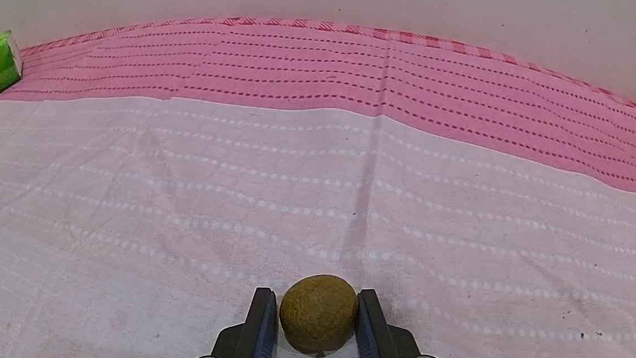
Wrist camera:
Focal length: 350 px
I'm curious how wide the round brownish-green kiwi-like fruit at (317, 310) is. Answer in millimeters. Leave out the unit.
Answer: 24
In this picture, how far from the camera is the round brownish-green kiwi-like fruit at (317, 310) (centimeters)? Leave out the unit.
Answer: 10.6
